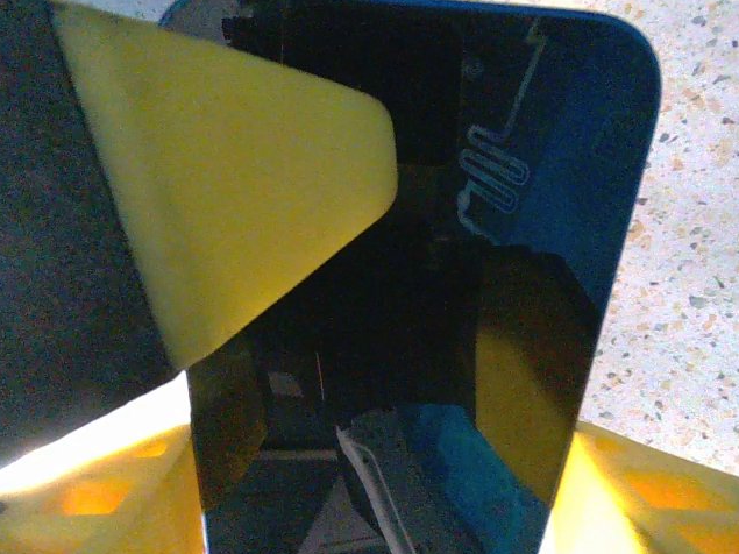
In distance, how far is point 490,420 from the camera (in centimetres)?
8.1

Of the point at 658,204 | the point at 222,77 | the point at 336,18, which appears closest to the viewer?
the point at 222,77

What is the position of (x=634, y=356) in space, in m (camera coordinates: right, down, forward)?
(0.080, 0.024, 0.135)

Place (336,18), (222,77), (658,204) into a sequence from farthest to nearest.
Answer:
1. (658,204)
2. (336,18)
3. (222,77)

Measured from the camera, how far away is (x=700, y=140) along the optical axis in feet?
0.391

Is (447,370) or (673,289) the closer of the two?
(447,370)

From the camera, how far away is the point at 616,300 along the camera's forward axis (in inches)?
5.28

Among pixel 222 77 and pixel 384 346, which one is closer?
pixel 222 77

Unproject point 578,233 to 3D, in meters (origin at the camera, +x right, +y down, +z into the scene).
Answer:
(0.033, -0.007, 0.072)

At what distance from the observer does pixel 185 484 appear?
0.257ft

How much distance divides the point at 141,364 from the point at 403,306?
0.042 metres

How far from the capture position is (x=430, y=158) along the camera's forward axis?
7.1 cm

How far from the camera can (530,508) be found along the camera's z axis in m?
0.085

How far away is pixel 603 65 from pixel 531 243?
0.028m

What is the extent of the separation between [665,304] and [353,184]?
0.111 metres

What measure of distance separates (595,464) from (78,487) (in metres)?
0.083

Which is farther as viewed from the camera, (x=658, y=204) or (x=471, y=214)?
(x=658, y=204)

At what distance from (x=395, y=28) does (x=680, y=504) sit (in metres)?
0.086

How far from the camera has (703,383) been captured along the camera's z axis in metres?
0.130

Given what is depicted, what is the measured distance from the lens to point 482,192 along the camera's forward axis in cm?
7.2

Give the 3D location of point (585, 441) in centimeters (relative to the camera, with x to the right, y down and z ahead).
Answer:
(3.9, 3.0, 8.1)

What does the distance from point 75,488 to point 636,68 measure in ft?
0.354

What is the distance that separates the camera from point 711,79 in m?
0.116
